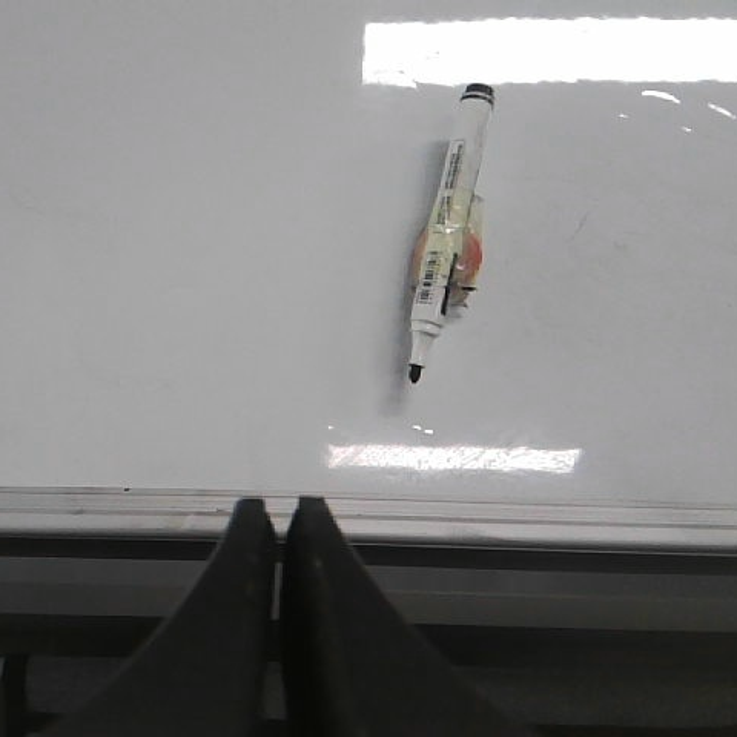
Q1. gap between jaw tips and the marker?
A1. The marker is 234 mm away.

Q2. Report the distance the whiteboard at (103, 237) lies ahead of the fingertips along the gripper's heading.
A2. Roughly 249 mm.

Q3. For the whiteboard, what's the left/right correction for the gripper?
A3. Roughly 78 mm to the left.

